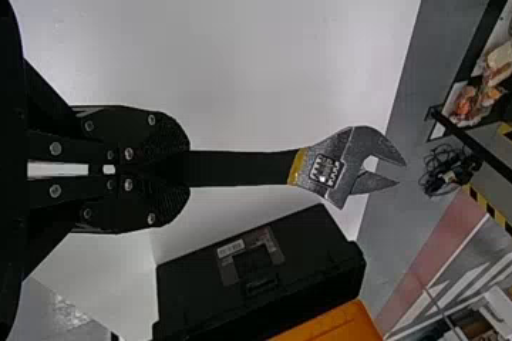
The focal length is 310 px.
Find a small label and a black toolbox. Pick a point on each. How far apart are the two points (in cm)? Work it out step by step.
Small label: pixel (232, 247), depth ≈ 55.2 cm
Black toolbox: pixel (242, 289), depth ≈ 49.0 cm
Gap across the image ≈ 5.7 cm
Depth gap = 55.2 − 49.0 = 6.2 cm
Total distance = √(gap across the image² + depth gap²) = √(5.7² + 6.2²) = 8.4 cm
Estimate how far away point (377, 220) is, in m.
2.55
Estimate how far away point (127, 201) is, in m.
0.14
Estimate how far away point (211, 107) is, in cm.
37.5
